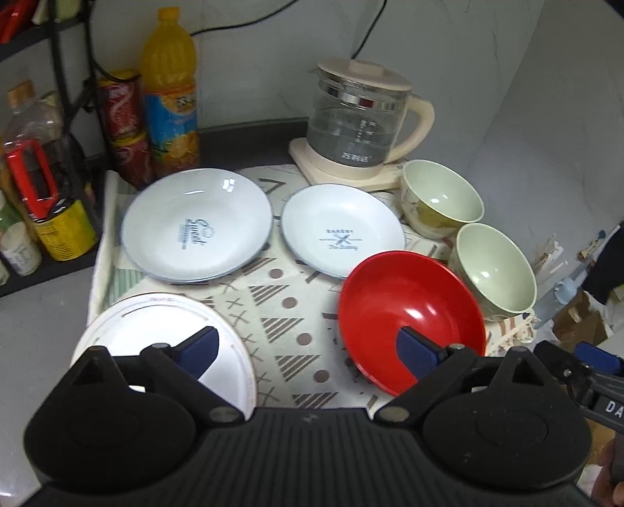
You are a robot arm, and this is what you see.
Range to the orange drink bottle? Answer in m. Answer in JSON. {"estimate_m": 0.300}
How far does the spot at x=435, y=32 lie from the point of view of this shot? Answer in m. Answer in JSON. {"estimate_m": 0.447}
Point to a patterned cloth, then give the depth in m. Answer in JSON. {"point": [281, 296], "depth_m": 0.329}
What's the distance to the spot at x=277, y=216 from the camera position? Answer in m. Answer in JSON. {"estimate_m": 0.406}
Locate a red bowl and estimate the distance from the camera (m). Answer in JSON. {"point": [406, 304], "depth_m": 0.320}
